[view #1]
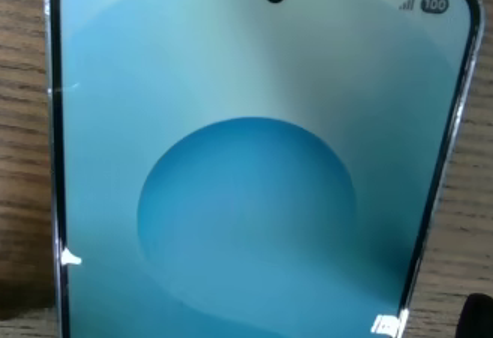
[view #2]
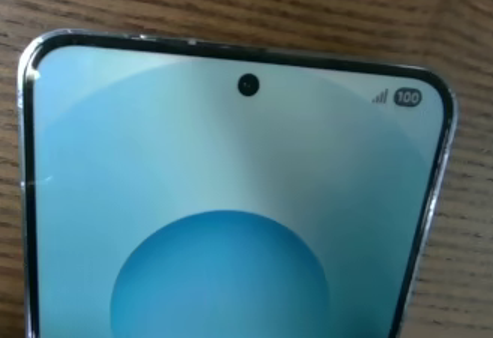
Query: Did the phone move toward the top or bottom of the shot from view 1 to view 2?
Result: Bottom.
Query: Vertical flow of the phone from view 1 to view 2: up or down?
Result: Down.
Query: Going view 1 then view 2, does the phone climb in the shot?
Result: No.
